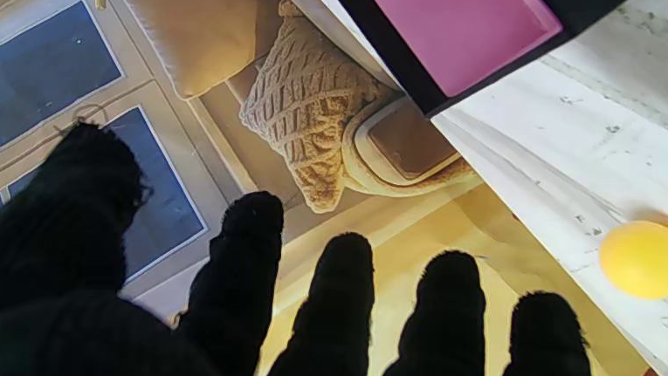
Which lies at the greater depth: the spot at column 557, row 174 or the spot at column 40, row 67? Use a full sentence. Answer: From the camera's viewpoint, the farther of the spot at column 557, row 174 and the spot at column 40, row 67 is the spot at column 40, row 67.
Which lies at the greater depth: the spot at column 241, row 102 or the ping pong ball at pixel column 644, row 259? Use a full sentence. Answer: From the camera's viewpoint, the farther of the spot at column 241, row 102 and the ping pong ball at pixel column 644, row 259 is the spot at column 241, row 102.
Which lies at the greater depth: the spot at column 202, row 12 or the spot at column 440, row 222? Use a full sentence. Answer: From the camera's viewpoint, the farther of the spot at column 202, row 12 and the spot at column 440, row 222 is the spot at column 202, row 12.
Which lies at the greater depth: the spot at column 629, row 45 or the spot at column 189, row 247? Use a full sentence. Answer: From the camera's viewpoint, the farther of the spot at column 629, row 45 and the spot at column 189, row 247 is the spot at column 189, row 247.
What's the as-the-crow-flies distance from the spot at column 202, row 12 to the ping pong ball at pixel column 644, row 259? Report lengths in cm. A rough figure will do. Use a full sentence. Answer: Measured point to point, the spot at column 202, row 12 and the ping pong ball at pixel column 644, row 259 are 63 cm apart.
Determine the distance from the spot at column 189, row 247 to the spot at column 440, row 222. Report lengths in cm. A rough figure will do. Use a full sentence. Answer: The distance of the spot at column 189, row 247 from the spot at column 440, row 222 is about 29 cm.
